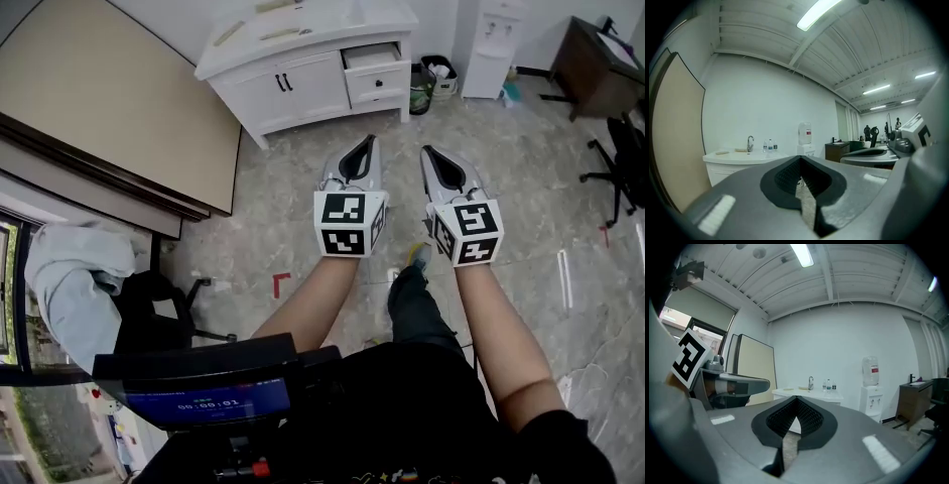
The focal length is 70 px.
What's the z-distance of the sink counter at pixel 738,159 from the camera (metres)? about 0.59 m
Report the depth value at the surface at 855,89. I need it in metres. about 2.55 m
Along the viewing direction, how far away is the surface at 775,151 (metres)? about 1.13 m
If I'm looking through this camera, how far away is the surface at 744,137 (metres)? about 0.99 m
